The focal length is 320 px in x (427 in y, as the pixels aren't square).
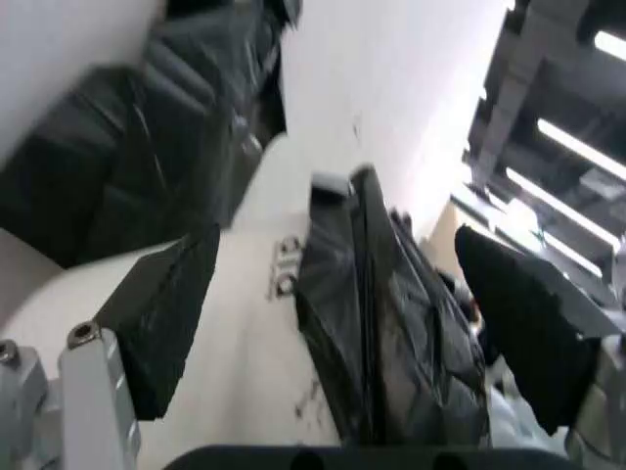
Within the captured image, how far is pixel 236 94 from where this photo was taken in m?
0.414

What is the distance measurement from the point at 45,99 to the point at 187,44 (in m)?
0.135

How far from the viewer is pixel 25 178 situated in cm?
28.5

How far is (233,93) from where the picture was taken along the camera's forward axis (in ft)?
1.336

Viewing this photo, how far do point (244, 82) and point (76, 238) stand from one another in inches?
9.38

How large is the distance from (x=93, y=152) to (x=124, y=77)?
0.233ft

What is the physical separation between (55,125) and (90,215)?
0.068 m

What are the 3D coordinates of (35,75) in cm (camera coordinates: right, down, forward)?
(-24.3, -10.7, 27.5)

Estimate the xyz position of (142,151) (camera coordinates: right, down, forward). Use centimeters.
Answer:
(-17.6, -6.8, 32.6)

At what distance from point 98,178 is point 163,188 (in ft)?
0.219

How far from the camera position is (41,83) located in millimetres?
281

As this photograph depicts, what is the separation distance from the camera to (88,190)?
31.2 cm

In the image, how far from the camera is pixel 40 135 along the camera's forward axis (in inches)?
11.27

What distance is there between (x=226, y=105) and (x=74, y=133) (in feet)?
0.541

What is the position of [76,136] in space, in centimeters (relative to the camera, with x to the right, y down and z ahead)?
(-22.8, -7.4, 30.4)

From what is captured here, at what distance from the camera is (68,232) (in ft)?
1.021

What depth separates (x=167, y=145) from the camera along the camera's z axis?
13.79 inches

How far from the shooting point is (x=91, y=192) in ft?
1.030
